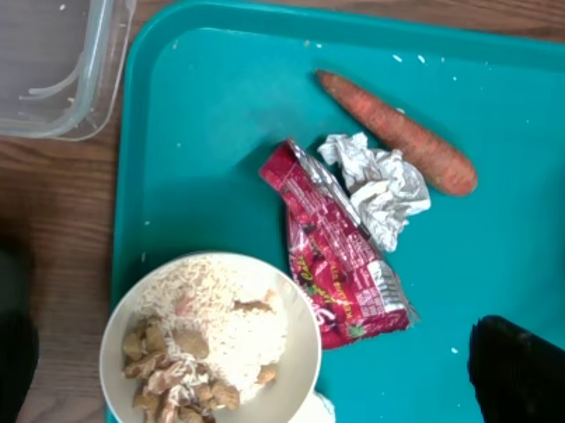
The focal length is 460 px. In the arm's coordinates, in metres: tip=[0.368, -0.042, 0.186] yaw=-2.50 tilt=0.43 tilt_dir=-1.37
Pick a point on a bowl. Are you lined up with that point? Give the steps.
Bowl: at (276, 402)
Where the gripper would land: (194, 205)
Offset right in the picture ≈ 0.046 m
Offset up in the picture ≈ -0.113 m
Picture right, in the arm's axes = (cos(yaw), sin(yaw)) = (cos(-2.50), sin(-2.50)) = (-0.801, -0.598)
Picture up, in the arm's axes = (-sin(yaw), cos(yaw)) = (0.598, -0.801)
Move = offset right × picture right + offset up × picture up = 0.046 × (-0.801, -0.598) + (-0.113) × (0.598, -0.801) = (-0.104, 0.063) m
Target = tip + move = (0.368, -0.042) + (-0.104, 0.063) = (0.264, 0.021) m
Distance to move = √((-0.104)² + 0.063²) = 0.122 m
Lined up (within 0.02 m)? 0.122 ≥ 0.02, so no
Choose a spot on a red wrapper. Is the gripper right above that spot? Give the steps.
Red wrapper: at (342, 273)
Where the gripper would land: (194, 205)
Offset right in the picture ≈ 0.085 m
Offset up in the picture ≈ -0.038 m
Picture right, in the arm's axes = (cos(yaw), sin(yaw)) = (cos(-2.50), sin(-2.50)) = (-0.801, -0.598)
Picture up, in the arm's axes = (-sin(yaw), cos(yaw)) = (0.598, -0.801)
Move = offset right × picture right + offset up × picture up = 0.085 × (-0.801, -0.598) + (-0.038) × (0.598, -0.801) = (-0.091, -0.020) m
Target = tip + move = (0.368, -0.042) + (-0.091, -0.020) = (0.277, -0.062) m
Distance to move = √((-0.091)² + (-0.020)²) = 0.093 m
Lined up (within 0.02 m)? 0.093 ≥ 0.02, so no
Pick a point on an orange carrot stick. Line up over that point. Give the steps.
Orange carrot stick: at (442, 163)
Where the gripper would land: (194, 205)
Offset right in the picture ≈ 0.149 m
Offset up in the picture ≈ 0.029 m
Picture right, in the arm's axes = (cos(yaw), sin(yaw)) = (cos(-2.50), sin(-2.50)) = (-0.801, -0.598)
Picture up, in the arm's axes = (-sin(yaw), cos(yaw)) = (0.598, -0.801)
Move = offset right × picture right + offset up × picture up = 0.149 × (-0.801, -0.598) + 0.029 × (0.598, -0.801) = (-0.102, -0.112) m
Target = tip + move = (0.368, -0.042) + (-0.102, -0.112) = (0.266, -0.154) m
Distance to move = √((-0.102)² + (-0.112)²) = 0.151 m
Lined up before moving (within 0.02 m)? 0.151 ≥ 0.02, so no
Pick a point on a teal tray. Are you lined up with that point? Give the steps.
Teal tray: at (548, 108)
Where the gripper would land: (194, 205)
Offset right in the picture ≈ 0.250 m
Offset up in the picture ≈ 0.066 m
Picture right, in the arm's axes = (cos(yaw), sin(yaw)) = (cos(-2.50), sin(-2.50)) = (-0.801, -0.598)
Picture up, in the arm's axes = (-sin(yaw), cos(yaw)) = (0.598, -0.801)
Move = offset right × picture right + offset up × picture up = 0.250 × (-0.801, -0.598) + 0.066 × (0.598, -0.801) = (-0.161, -0.202) m
Target = tip + move = (0.368, -0.042) + (-0.161, -0.202) = (0.207, -0.244) m
Distance to move = √((-0.161)² + (-0.202)²) = 0.258 m
Lined up (within 0.02 m)? 0.258 ≥ 0.02, so no
